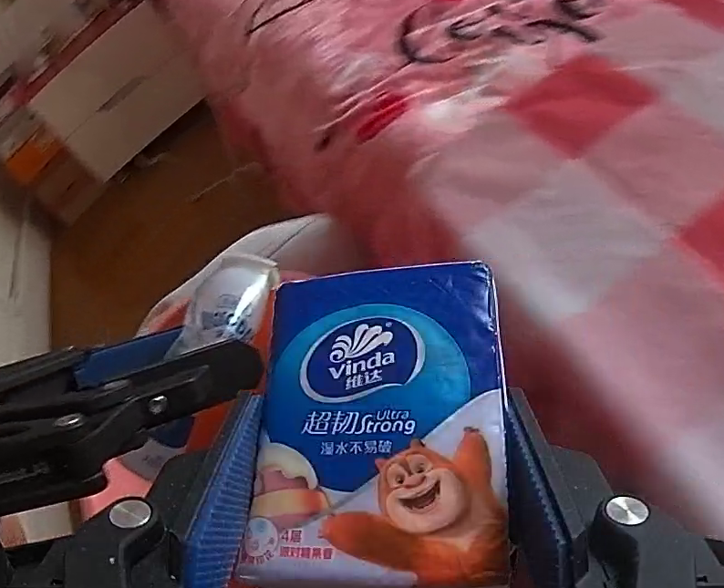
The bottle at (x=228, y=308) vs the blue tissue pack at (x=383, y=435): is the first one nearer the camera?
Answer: No.
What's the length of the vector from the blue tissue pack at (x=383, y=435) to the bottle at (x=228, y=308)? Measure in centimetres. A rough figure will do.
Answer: Best guess: 10 cm.
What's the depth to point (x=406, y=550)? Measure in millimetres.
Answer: Somewhere near 93 mm.
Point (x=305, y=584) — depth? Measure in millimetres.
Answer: It's about 95 mm away.
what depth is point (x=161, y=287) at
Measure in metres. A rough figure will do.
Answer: The camera is 1.29 m from point (x=161, y=287).
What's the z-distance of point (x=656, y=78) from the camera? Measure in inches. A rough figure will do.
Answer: Roughly 8 in.
